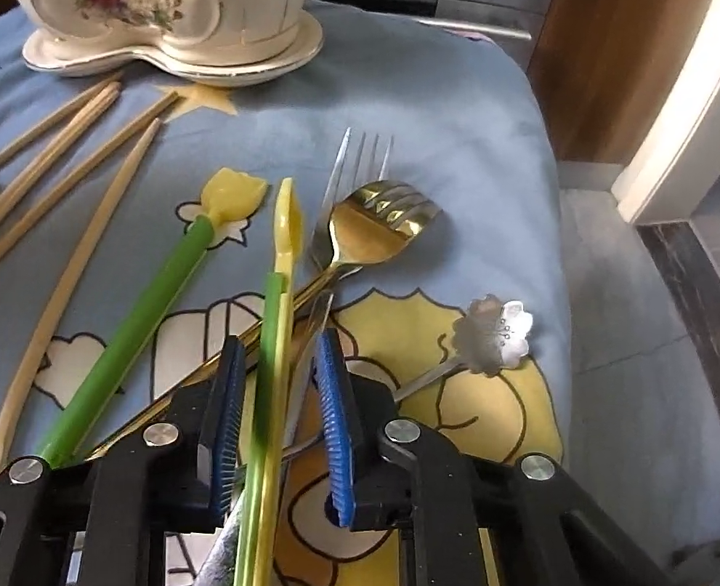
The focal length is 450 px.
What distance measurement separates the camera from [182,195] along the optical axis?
0.556 ft

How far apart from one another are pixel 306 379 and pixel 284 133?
118 mm

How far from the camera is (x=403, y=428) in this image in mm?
83

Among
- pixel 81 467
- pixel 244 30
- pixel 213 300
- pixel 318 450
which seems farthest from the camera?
pixel 244 30

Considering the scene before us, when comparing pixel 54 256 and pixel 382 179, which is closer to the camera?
pixel 54 256

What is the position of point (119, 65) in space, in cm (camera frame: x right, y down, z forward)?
(-13.2, -12.6, 20.0)

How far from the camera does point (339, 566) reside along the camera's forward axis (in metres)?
0.109

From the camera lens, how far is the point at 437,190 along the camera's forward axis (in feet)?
0.625

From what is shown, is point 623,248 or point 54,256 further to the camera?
point 623,248

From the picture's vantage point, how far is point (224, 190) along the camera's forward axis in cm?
17.3

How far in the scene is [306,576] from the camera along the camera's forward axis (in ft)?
0.349

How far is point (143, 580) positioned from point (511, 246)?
171mm

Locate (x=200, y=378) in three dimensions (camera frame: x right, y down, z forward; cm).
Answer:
(-4.6, 2.6, 12.4)

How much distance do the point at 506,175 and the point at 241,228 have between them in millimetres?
126

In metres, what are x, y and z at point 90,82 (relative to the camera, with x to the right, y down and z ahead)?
(-0.149, -0.117, 0.198)

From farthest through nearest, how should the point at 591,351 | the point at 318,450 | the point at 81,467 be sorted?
1. the point at 591,351
2. the point at 318,450
3. the point at 81,467

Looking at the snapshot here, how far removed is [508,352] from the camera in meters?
0.148

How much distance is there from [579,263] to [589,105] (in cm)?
33.1

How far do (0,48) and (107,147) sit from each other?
0.174 m

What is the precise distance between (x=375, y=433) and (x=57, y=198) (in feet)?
0.531

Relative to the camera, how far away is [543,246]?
7.18 inches

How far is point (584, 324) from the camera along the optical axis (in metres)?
0.810

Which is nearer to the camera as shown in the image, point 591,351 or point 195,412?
point 195,412
